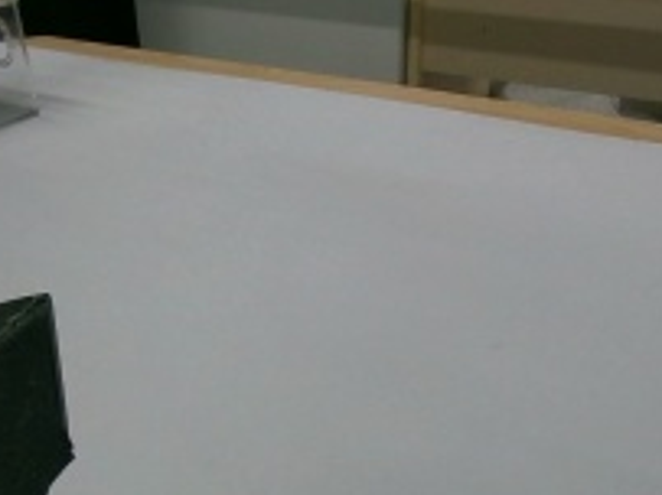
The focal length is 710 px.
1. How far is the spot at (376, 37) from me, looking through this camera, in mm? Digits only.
1567
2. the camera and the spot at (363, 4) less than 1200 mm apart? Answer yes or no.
no
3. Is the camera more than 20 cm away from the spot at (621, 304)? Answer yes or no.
yes
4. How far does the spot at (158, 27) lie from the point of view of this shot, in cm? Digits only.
183.0
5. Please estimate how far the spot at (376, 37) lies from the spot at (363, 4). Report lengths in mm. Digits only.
73
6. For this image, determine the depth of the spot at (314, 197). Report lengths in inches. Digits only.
13.8
